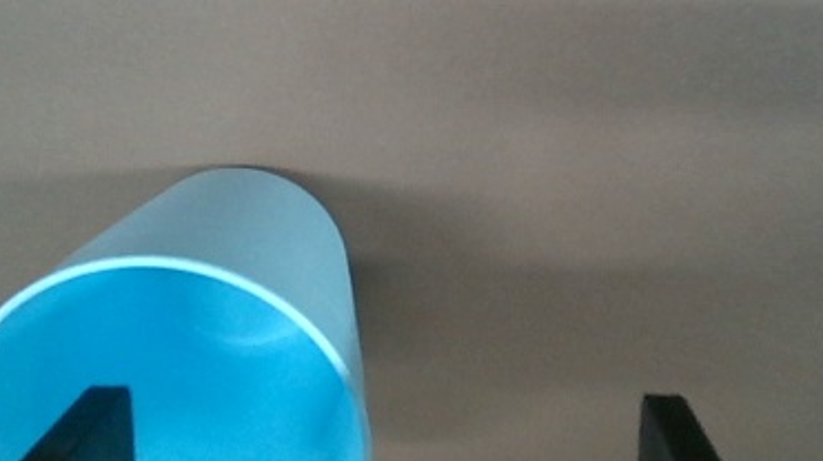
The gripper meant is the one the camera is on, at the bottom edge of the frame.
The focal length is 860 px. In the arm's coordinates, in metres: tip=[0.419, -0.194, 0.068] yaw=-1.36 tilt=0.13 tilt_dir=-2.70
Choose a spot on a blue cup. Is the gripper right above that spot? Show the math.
Blue cup: pixel (209, 306)
Going straight down, the gripper lands at: (396, 281)
Gap right in the picture ≈ -0.052 m
Gap up in the picture ≈ -0.005 m
Picture right, in the arm's axes = (cos(yaw), sin(yaw)) = (cos(-1.36), sin(-1.36)) = (0.209, -0.978)
Picture up, in the arm's axes = (-sin(yaw), cos(yaw)) = (0.978, 0.209)
Move = gap right * picture right + gap up * picture up = -0.052 * (0.209, -0.978) + (-0.005) * (0.978, 0.209) = (-0.016, 0.050) m
Target = tip + move = (0.419, -0.194) + (-0.016, 0.050) = (0.403, -0.144) m
Distance to move = sqrt((-0.016)^2 + 0.050^2) = 0.052 m
Lined up (within 0.02 m)? 0.052 >= 0.02, so no
